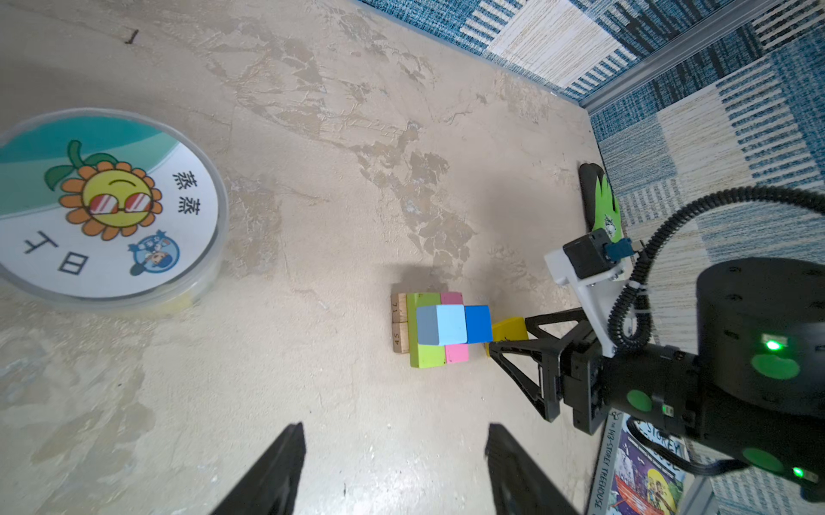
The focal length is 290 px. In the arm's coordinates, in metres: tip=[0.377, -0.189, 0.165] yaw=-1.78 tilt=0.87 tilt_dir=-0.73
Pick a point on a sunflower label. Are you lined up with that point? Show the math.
Sunflower label: at (106, 205)
Spot straight below the gripper: (292, 367)
Gap right in the picture ≈ -0.099 m
Gap up in the picture ≈ 0.073 m
Picture right, in the arm's axes = (cos(yaw), sin(yaw)) = (cos(-1.78), sin(-1.78)) = (-0.208, -0.978)
Picture up, in the arm's axes = (-sin(yaw), cos(yaw)) = (0.978, -0.208)
Move = gap right × picture right + gap up × picture up = -0.099 × (-0.208, -0.978) + 0.073 × (0.978, -0.208) = (0.092, 0.082) m
Target = tip + move = (0.377, -0.189) + (0.092, 0.082) = (0.469, -0.107) m
Length of the move = √(0.092² + 0.082²) = 0.123 m
Lined up (within 0.02 m)? 0.123 ≥ 0.02, so no
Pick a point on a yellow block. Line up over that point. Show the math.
Yellow block: at (508, 330)
Spot straight below the gripper: (292, 367)
Gap right in the picture ≈ 0.235 m
Gap up in the picture ≈ 0.024 m
Picture right, in the arm's axes = (cos(yaw), sin(yaw)) = (cos(-1.78), sin(-1.78)) = (-0.208, -0.978)
Picture up, in the arm's axes = (-sin(yaw), cos(yaw)) = (0.978, -0.208)
Move = gap right × picture right + gap up × picture up = 0.235 × (-0.208, -0.978) + 0.024 × (0.978, -0.208) = (-0.025, -0.235) m
Target = tip + move = (0.377, -0.189) + (-0.025, -0.235) = (0.352, -0.424) m
Length of the move = √((-0.025)² + (-0.235)²) = 0.236 m
Lined up already (within 0.02 m)? 0.236 ≥ 0.02, so no
